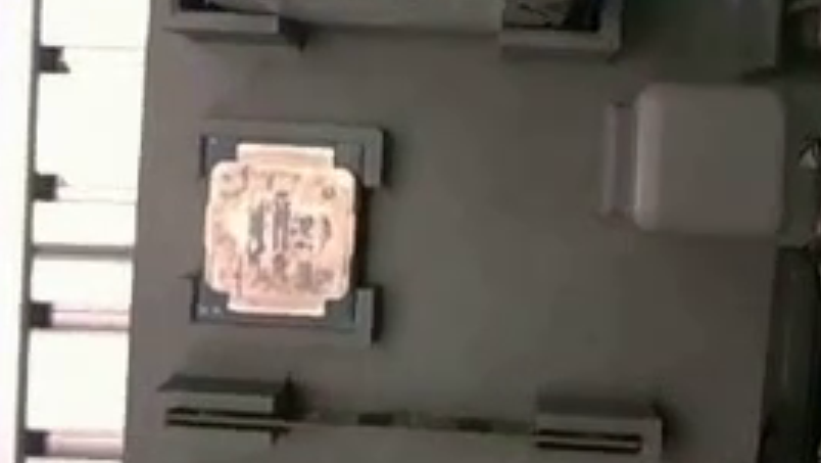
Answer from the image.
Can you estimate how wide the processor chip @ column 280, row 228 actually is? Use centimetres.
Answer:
Somewhere near 4.5 cm.
